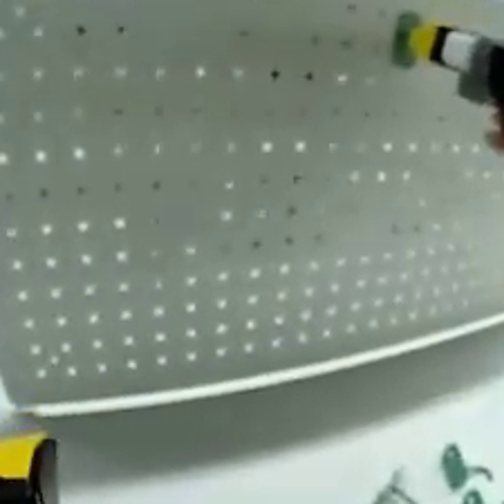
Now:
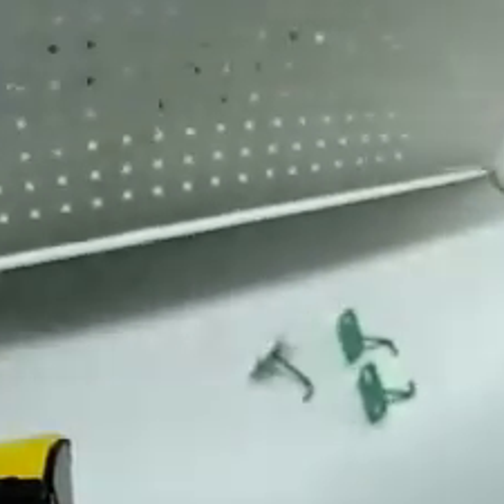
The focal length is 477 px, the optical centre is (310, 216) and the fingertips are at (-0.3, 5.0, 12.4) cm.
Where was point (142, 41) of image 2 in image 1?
[236, 180]
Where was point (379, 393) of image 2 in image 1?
out of view
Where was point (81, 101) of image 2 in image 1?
[182, 239]
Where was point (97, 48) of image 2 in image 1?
[197, 187]
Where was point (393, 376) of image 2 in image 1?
[492, 499]
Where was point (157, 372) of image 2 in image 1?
out of view
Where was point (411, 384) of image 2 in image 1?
out of view
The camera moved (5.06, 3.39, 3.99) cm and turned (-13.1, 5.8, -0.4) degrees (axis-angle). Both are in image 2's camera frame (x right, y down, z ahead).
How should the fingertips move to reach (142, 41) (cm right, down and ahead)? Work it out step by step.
In image 1: (236, 180)
Lens distortion: too large to triangulate
Estimated depth ≈ 29.4 cm
Right of the camera ≈ -11.4 cm
Down from the camera ≈ -11.8 cm
Offset = (right, down, depth) - fingertips = (-11.4, -11.8, 29.4) - (-0.3, 5.0, 12.4) = (-11.1, -16.8, 17.0) cm
Between the fingers? no
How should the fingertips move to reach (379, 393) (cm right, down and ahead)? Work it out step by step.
In image 1: out of view, so can't triangulate
Estimated depth ≈ 30.2 cm
Right of the camera ≈ 4.7 cm
Down from the camera ≈ 11.9 cm
Offset = (right, down, depth) - fingertips = (4.7, 11.9, 30.2) - (-0.3, 5.0, 12.4) = (5.0, 6.9, 17.8) cm
Between the fingers? no
